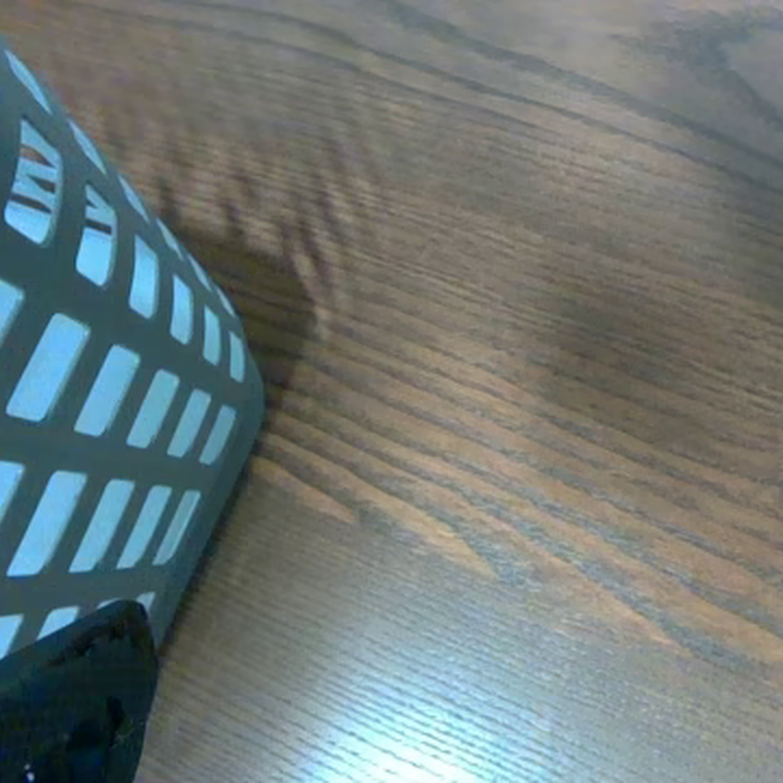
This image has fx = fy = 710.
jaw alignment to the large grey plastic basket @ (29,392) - Left: 0.100 metres, then up: 0.006 metres.
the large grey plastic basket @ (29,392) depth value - 0.151 metres.
